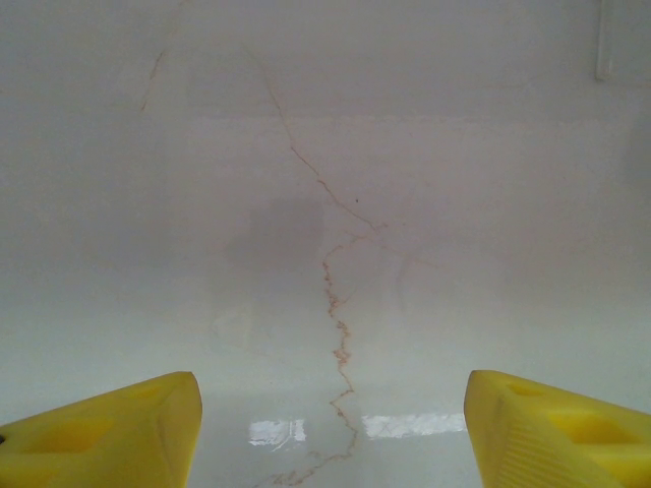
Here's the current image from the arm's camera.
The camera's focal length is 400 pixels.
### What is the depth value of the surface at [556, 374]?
0.178 m

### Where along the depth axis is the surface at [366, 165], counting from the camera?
0.165 m

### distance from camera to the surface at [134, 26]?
0.154 m

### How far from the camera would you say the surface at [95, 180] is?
0.155 m

